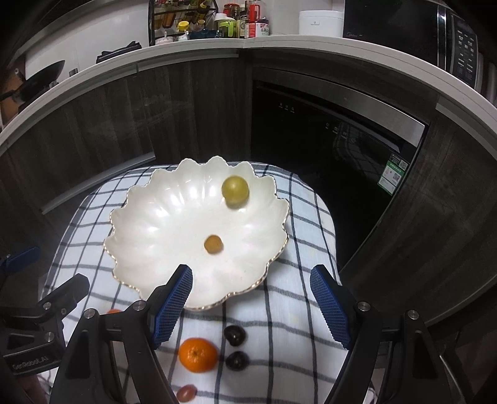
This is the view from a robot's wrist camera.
Prompt: Assuming the lens faces south, is the small brown-speckled fruit at (x=213, y=244) east or west of the black appliance at (x=349, y=145)?
Response: East

Prompt: Copying the photo's arrangement of the small yellow fruit at (x=235, y=187) and the black appliance at (x=349, y=145) onto a shelf, which side would the small yellow fruit at (x=235, y=187) occupy, right or left?
Response: Left

Prompt: Which is safer from a crop that removes the top part of the photo, the black appliance at (x=349, y=145) or the small brown-speckled fruit at (x=213, y=244)?
Response: The small brown-speckled fruit

